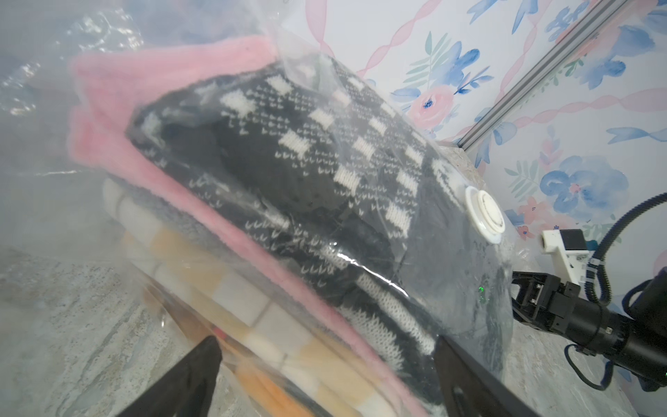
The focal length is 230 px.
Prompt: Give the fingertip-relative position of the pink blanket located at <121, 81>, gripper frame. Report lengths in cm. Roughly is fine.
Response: Left by 12cm, up by 9cm, forward by 9cm.

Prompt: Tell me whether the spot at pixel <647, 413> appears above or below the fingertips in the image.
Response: Below.

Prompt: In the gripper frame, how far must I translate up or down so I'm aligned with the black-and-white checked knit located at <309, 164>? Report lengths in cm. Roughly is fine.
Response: Up by 5cm.

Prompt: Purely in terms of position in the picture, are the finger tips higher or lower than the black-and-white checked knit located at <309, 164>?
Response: Lower.

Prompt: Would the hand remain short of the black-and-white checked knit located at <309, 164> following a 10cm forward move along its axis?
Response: No.

